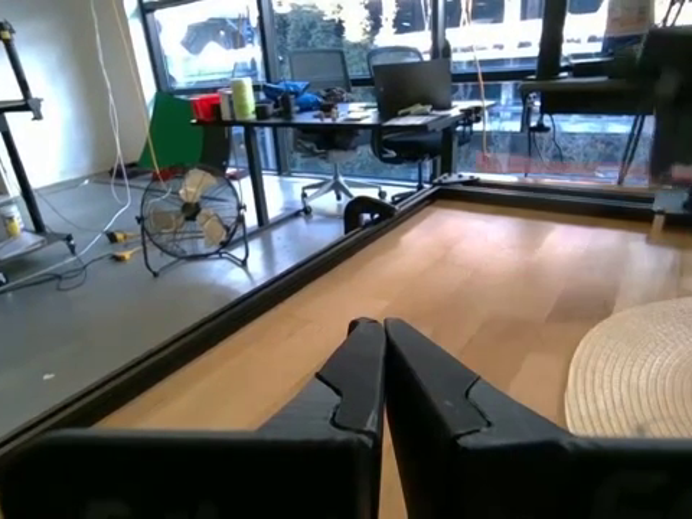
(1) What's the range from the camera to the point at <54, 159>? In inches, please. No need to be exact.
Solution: Roughly 166 inches from the viewpoint.
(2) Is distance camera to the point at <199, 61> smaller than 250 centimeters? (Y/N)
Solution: N
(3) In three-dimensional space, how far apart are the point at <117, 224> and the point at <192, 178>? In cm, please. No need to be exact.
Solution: 116 centimeters
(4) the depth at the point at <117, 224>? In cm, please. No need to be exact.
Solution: Roughly 342 centimeters.
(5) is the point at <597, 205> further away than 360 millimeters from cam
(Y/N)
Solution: Y
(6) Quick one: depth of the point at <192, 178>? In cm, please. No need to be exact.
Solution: Around 264 centimeters.
